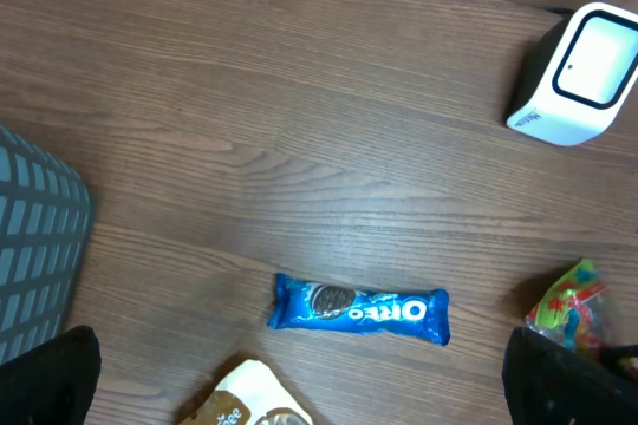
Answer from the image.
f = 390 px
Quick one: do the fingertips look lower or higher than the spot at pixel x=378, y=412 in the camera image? higher
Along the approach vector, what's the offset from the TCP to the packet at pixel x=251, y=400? 0.200 m
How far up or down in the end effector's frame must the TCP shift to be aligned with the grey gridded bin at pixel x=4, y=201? down by 0.026 m
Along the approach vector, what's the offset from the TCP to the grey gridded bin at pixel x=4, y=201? 0.146 m
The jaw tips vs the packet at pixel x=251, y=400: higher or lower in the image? higher
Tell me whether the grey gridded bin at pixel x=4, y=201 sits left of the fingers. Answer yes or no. yes
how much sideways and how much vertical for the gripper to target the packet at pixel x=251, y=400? left by 0.047 m / down by 0.277 m
